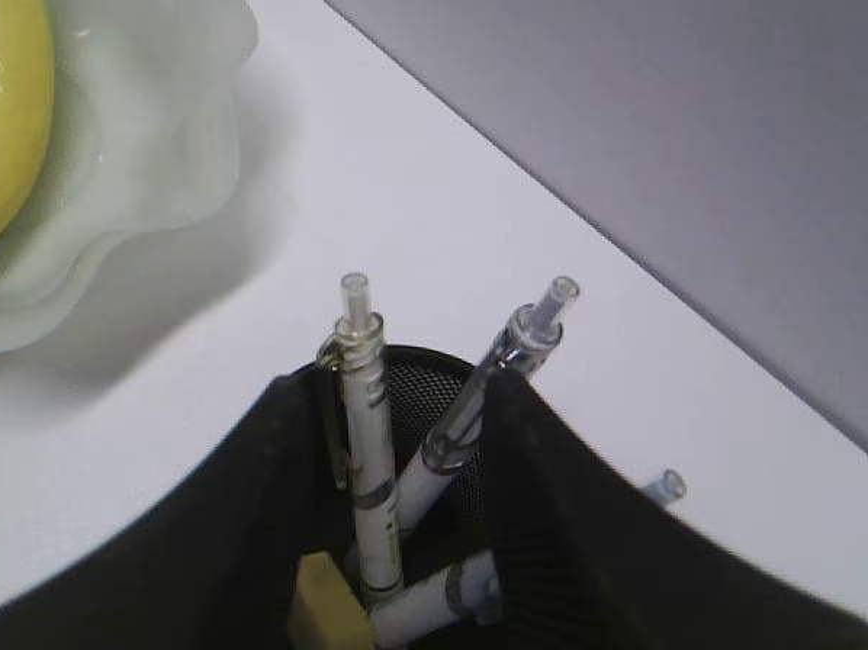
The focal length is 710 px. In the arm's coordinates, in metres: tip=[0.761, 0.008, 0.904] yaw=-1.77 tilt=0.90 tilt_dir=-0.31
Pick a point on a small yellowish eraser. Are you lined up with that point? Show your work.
Small yellowish eraser: pixel (327, 620)
Spot straight below the gripper: (370, 472)
Offset right in the image ≈ -0.006 m
Offset up in the image ≈ -0.028 m
Image right, in the arm's axes = (cos(yaw), sin(yaw)) = (cos(-1.77), sin(-1.77)) = (-0.198, -0.980)
Image up, in the arm's axes = (-sin(yaw), cos(yaw)) = (0.980, -0.198)
Move = offset right * image right + offset up * image up = -0.006 * (-0.198, -0.980) + (-0.028) * (0.980, -0.198) = (-0.026, 0.011) m
New position = tip + move = (0.761, 0.008) + (-0.026, 0.011) = (0.735, 0.019) m
Distance to move = sqrt((-0.026)^2 + 0.011^2) = 0.028 m
Lined up (within 0.02 m)? 0.028 >= 0.02, so no
